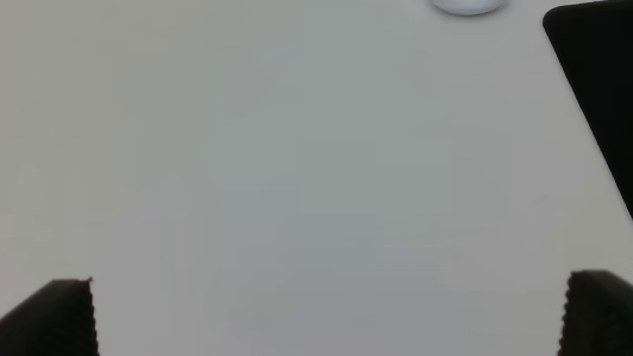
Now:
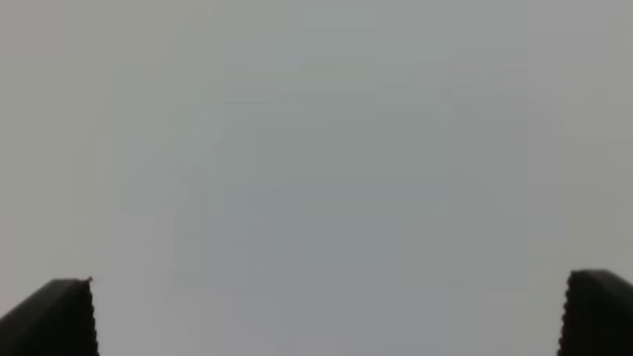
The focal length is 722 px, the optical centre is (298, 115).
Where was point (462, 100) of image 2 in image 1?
[413, 219]
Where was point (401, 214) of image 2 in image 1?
[358, 318]
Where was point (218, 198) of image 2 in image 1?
[188, 301]
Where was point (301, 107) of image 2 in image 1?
[269, 222]
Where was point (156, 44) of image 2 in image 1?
[141, 165]
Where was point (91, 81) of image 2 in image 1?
[78, 196]
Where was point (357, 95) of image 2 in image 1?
[320, 213]
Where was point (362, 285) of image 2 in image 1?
out of view
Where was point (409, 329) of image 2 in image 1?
out of view
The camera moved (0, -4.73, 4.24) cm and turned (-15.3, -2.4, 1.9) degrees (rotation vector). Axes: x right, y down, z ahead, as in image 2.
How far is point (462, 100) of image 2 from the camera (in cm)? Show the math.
Same point in image 1: (413, 219)
Lens distortion: small
Without the rotation = (413, 219) rotated by (15.3, 2.4, -1.9) degrees = (444, 21)
Shift in y = 21 - 100 = -79 px
Pixels from centre = 21 - 115 = -94 px
Depth = (focal length · move down - pixels from centre · move ahead) / shift = (722 · (-4.73) - (-94) · 4.24) / (-79) = (-3415.06 - (-398.56)) / (-79) = -3016.5 / (-79) = 38.2 cm
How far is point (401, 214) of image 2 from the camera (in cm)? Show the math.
Same point in image 1: (358, 318)
Lens distortion: small
Without the rotation = (358, 318) rotated by (15.3, 2.4, -1.9) degrees = (389, 118)
Shift in y = 118 - 214 = -96 px
Pixels from centre = 118 - 115 = 3 px
Depth = (focal length · move down - pixels from centre · move ahead) / shift = (722 · (-4.73) - 3 · 4.24) / (-96) = (-3415.06 - 12.72) / (-96) = -3427.78 / (-96) = 35.7 cm
